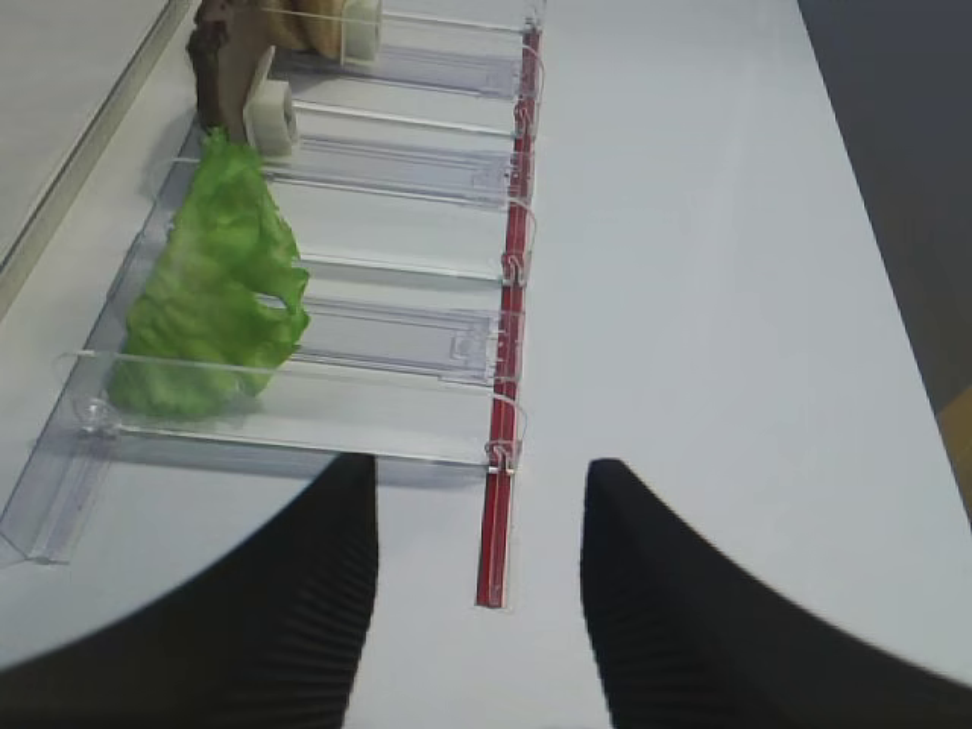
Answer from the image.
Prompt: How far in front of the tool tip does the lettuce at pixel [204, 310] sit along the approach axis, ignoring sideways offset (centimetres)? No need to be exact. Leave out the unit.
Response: 17

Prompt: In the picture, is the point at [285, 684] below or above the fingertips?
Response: below

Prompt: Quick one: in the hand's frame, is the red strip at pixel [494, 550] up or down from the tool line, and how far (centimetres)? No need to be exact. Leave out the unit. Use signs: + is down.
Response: 12

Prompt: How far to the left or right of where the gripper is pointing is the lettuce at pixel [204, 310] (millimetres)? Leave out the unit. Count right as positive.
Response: -110

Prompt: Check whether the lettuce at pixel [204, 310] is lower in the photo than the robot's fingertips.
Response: no

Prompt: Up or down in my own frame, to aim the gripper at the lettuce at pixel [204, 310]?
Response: down

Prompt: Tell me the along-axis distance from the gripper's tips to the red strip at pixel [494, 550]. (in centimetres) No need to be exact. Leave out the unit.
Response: 14

